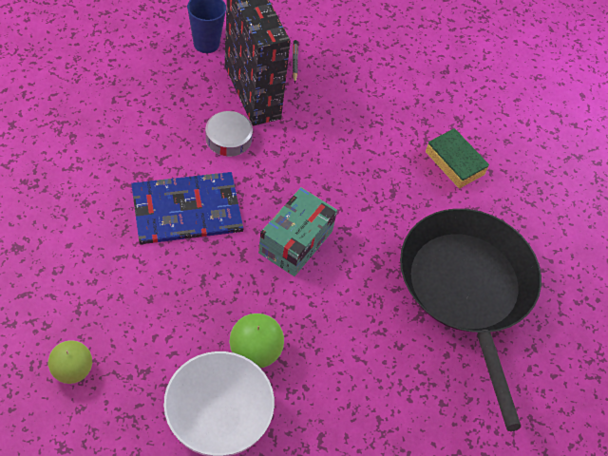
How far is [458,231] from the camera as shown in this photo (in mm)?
1523

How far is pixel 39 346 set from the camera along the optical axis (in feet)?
4.39

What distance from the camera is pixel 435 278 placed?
4.825 ft

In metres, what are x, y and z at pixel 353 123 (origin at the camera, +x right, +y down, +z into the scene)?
(0.095, -0.200, 1.648)

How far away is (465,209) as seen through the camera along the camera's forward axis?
150.6 cm

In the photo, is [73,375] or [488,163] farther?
[488,163]

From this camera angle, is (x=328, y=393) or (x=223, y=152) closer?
(x=328, y=393)

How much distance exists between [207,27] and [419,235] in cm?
56.8

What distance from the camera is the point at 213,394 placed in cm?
131.6

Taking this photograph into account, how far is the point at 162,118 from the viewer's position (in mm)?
1608

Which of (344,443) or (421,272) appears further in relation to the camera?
(421,272)

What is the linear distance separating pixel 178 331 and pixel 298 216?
0.893ft

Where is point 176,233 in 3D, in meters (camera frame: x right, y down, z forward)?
(-0.216, 0.009, 1.461)

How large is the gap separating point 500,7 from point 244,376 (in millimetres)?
1036

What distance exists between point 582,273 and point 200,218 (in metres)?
0.67

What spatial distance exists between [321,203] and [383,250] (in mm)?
141

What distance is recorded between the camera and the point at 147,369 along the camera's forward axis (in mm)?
1334

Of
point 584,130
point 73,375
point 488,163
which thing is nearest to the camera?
point 73,375

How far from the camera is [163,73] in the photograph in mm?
1669

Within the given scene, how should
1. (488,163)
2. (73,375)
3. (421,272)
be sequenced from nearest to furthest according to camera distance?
1. (73,375)
2. (421,272)
3. (488,163)

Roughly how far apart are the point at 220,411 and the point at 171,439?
83mm

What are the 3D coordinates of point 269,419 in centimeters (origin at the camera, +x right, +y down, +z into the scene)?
(-5.0, 27.5, 124.1)

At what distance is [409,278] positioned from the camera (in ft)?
4.78
